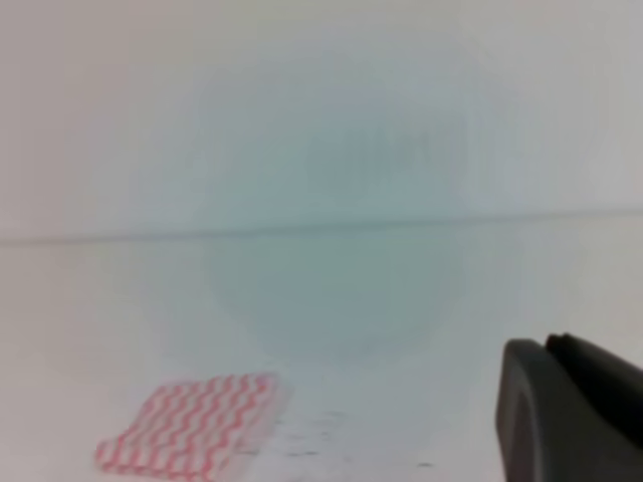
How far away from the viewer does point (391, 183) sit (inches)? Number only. 29.3
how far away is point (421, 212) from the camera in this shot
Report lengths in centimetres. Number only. 75.2
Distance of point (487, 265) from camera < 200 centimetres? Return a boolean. true
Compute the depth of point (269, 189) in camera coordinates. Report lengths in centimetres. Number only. 77.7
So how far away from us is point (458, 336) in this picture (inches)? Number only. 20.7
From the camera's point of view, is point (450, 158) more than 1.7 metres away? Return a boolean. false
